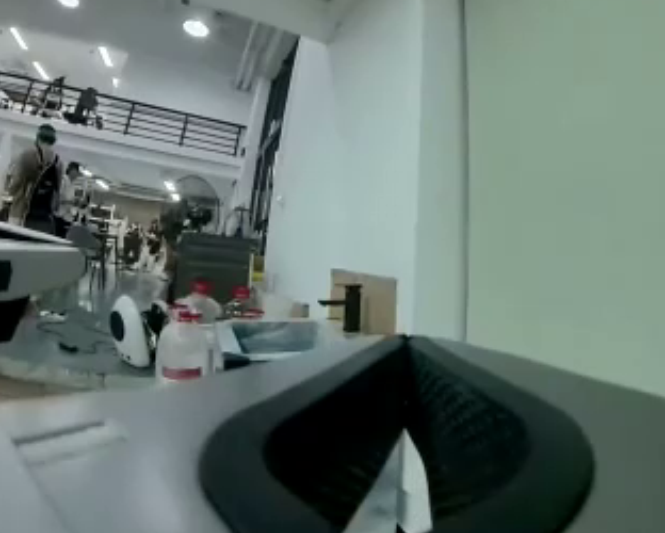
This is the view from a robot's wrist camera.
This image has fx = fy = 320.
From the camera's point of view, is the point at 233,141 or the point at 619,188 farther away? point at 233,141
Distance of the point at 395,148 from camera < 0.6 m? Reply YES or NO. NO.
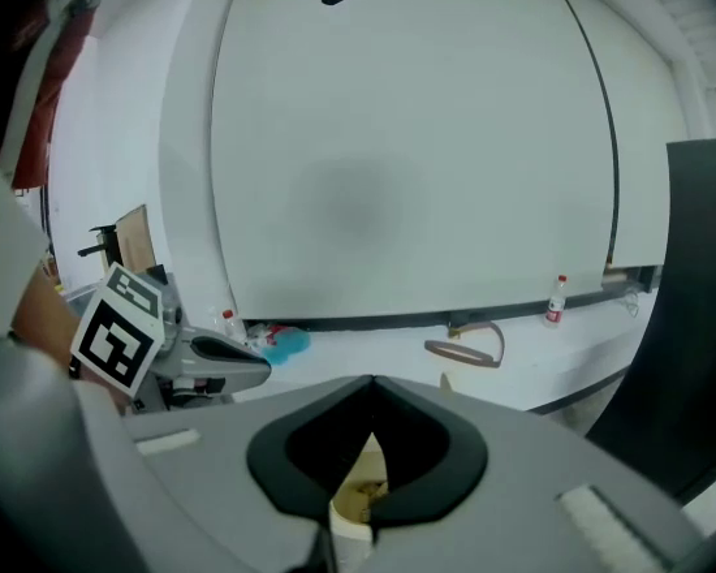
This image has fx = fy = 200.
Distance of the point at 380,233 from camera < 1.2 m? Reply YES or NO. YES.
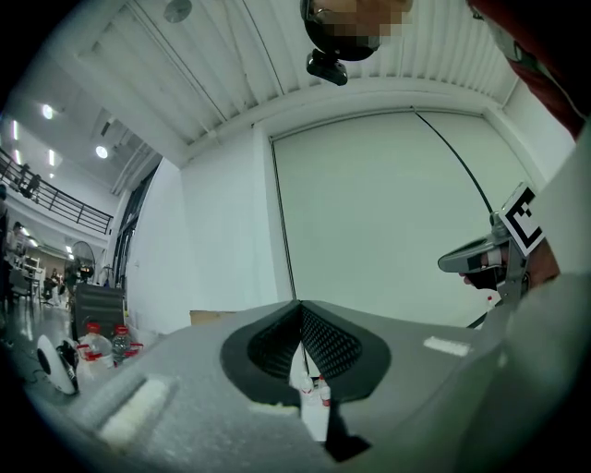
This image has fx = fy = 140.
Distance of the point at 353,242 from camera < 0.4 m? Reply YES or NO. NO.
